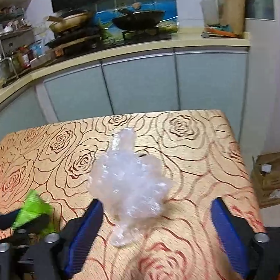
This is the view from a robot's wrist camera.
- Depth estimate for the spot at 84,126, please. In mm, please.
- ~412 millimetres
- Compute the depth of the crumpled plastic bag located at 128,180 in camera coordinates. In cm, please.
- ~17.6 centimetres
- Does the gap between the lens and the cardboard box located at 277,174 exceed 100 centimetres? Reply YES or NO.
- NO
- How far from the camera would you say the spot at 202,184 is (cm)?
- ~22.2 centimetres
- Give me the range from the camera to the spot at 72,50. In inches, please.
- ~39.6 inches
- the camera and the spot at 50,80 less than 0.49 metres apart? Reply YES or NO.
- NO
